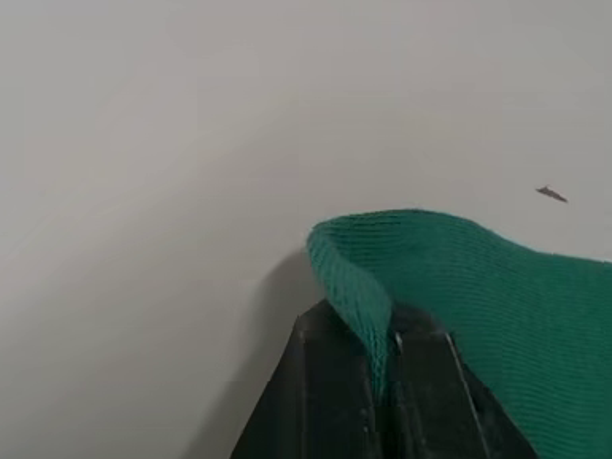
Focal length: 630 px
depth to the surface at 263,337: 4.4 in
the surface at 557,405 depth from viewpoint: 3.8 in
direct distance the surface at 479,304–the surface at 557,405: 0.8 in
the surface at 479,304 depth from viewpoint: 4.0 in
nearest to cam (the surface at 528,183|the surface at 156,456): the surface at 156,456
the surface at 205,350 z distance from camera: 4.2 in
depth to the surface at 385,224: 4.2 in
